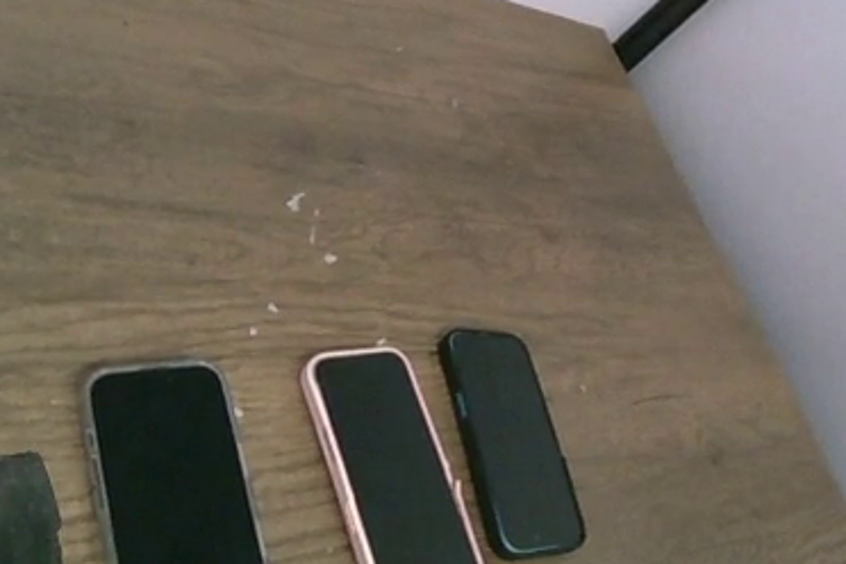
After rotating the frame by 180°, which direction from the black-screened phone @ (517, 465), right or left, would you look to find the pink-cased phone @ (367, 558)?
a) right b) left
-> a) right
To close the gap between the black-screened phone @ (517, 465) and the pink-cased phone @ (367, 558) by moving only the black-screened phone @ (517, 465), which way should the arm slide it in the image, left or right?
a) left b) right
-> a) left
